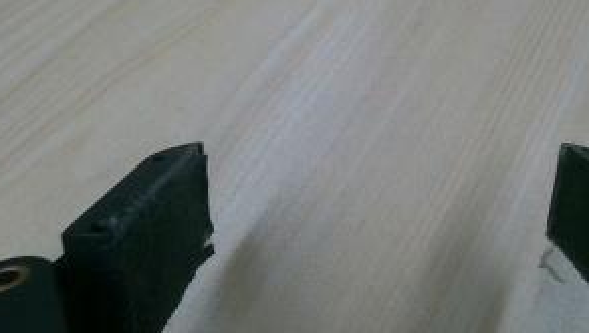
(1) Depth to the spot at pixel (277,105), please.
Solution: 13.7 centimetres.
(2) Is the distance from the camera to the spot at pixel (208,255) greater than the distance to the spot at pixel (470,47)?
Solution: No.
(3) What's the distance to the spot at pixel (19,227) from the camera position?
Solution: 12.7 centimetres.
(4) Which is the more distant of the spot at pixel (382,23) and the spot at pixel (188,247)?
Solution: The spot at pixel (382,23).
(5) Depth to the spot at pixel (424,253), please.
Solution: 11.5 centimetres.
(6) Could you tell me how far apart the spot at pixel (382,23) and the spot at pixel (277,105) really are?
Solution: 4.9 centimetres.
